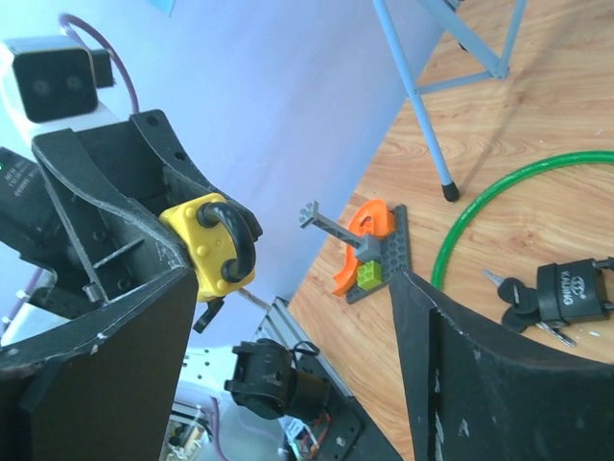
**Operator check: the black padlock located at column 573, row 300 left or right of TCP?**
Right.

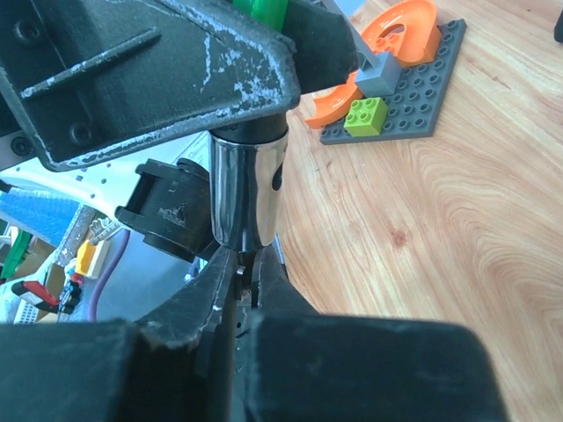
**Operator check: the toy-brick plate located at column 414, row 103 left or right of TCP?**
Right.

